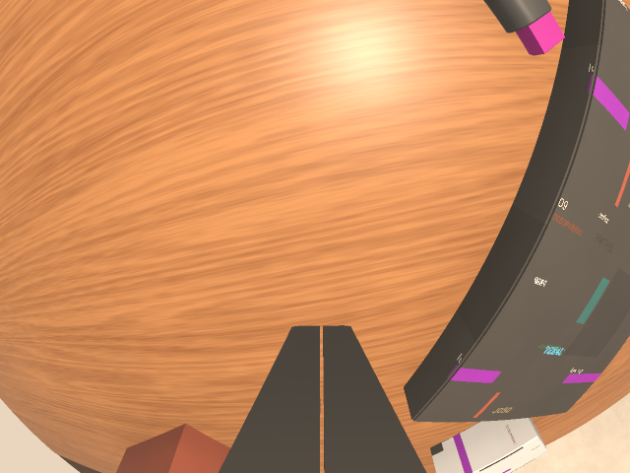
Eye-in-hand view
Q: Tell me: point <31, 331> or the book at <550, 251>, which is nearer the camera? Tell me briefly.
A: Going with the book at <550, 251>.
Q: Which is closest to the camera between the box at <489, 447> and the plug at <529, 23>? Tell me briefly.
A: The plug, it seems.
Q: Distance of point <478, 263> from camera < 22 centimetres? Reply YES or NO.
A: YES
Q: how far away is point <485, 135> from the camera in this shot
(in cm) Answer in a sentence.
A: Point <485, 135> sits about 8.7 centimetres away.
